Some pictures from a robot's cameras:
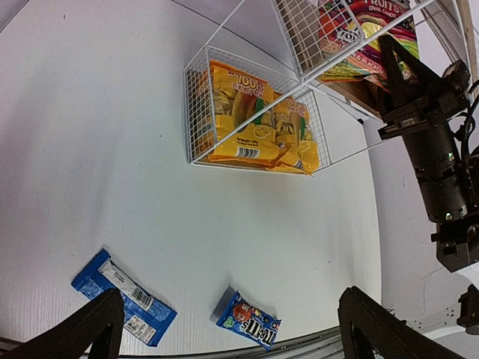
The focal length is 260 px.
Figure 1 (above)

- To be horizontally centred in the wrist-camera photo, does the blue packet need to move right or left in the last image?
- right
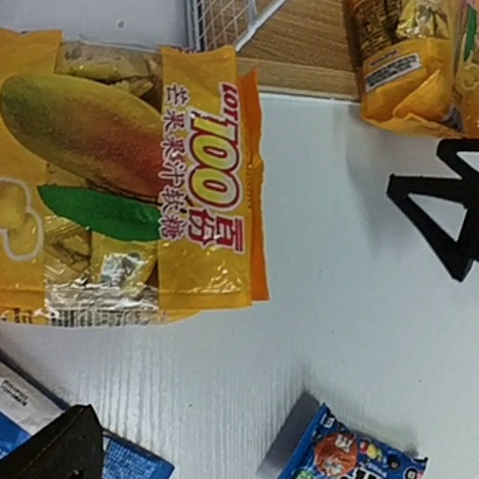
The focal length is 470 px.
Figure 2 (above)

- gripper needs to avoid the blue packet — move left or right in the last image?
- left
